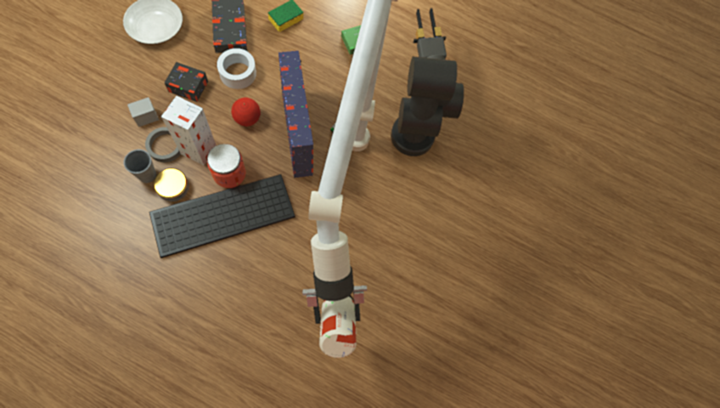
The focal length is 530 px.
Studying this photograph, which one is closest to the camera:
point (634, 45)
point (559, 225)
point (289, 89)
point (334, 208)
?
point (334, 208)

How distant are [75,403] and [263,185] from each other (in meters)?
0.679

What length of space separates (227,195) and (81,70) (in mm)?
584

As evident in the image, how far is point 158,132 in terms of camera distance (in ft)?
4.763

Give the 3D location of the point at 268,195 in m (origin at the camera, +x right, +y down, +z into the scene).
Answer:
(-0.245, -0.024, 1.421)

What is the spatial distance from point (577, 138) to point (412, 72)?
626 millimetres

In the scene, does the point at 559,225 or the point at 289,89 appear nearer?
the point at 289,89

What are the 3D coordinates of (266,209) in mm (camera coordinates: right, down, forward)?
(-250, 15, 1406)

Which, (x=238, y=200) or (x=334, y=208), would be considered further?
(x=238, y=200)

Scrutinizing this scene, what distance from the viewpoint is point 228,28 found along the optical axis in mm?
1568

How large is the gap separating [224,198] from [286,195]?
6.45 inches

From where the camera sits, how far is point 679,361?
4.522 feet

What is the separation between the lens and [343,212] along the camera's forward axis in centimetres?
144.0

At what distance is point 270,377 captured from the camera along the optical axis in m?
1.277

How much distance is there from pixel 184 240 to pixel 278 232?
0.240 meters

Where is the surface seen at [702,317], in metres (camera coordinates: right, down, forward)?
(0.924, 0.306, 1.426)

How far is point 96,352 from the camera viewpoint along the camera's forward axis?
4.142ft

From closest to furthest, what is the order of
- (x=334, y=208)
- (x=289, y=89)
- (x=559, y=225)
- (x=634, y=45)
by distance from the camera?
1. (x=334, y=208)
2. (x=289, y=89)
3. (x=559, y=225)
4. (x=634, y=45)

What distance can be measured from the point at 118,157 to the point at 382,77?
2.581 ft

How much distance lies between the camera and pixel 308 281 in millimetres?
1366

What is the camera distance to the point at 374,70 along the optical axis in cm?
118.0

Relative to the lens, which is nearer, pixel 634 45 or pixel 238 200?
pixel 238 200

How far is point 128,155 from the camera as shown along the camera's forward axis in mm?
1353
